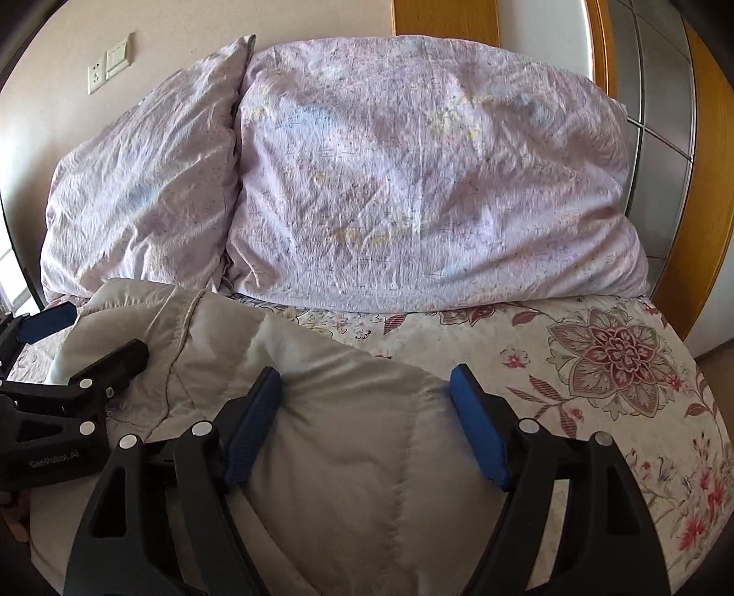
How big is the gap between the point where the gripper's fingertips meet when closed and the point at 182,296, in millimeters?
111

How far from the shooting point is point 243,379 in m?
0.11

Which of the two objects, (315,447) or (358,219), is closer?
(315,447)

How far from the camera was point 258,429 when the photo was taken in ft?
0.27

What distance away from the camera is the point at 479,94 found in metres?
0.21

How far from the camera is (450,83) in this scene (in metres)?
0.22

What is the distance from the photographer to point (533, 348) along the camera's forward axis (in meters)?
0.23

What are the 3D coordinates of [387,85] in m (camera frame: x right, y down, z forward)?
(0.022, -0.217, 0.228)

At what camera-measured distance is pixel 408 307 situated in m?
0.27

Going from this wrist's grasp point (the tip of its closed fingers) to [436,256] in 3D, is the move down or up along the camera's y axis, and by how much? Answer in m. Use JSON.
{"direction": "up", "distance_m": 0.078}

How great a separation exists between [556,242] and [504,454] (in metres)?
0.26

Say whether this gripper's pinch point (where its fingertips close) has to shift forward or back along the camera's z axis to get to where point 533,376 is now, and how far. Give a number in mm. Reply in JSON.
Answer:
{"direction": "forward", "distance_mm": 72}

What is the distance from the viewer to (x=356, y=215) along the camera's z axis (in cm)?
27.0

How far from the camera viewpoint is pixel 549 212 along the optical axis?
0.24 m

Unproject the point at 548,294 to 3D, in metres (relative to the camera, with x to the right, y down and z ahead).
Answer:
(0.195, -0.004, 0.257)

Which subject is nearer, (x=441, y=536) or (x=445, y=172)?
(x=441, y=536)

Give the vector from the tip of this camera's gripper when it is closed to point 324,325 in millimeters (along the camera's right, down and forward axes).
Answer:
(-41, -11, 140)

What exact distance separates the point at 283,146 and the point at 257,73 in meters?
0.14

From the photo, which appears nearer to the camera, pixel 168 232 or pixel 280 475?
pixel 280 475

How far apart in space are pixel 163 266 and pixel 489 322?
0.37 metres

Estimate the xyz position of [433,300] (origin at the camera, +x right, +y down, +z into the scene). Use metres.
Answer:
(0.066, 0.001, 0.269)

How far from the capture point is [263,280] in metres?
0.30

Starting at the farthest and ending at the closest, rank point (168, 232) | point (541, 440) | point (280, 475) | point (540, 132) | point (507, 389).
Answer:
point (168, 232) → point (540, 132) → point (507, 389) → point (280, 475) → point (541, 440)

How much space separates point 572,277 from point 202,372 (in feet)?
1.11

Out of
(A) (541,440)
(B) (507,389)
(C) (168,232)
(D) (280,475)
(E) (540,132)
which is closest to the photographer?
(A) (541,440)

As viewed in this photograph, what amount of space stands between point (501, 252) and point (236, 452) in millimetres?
262

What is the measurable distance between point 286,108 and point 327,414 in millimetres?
289
